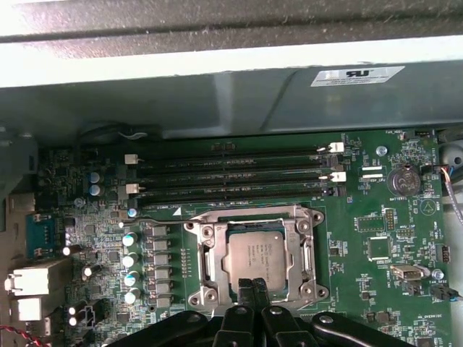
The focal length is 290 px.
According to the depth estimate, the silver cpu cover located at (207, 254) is 0.206 meters from the camera.
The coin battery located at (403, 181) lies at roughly 0.208 meters from the camera.
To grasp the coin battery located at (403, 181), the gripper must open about 0.023 meters.
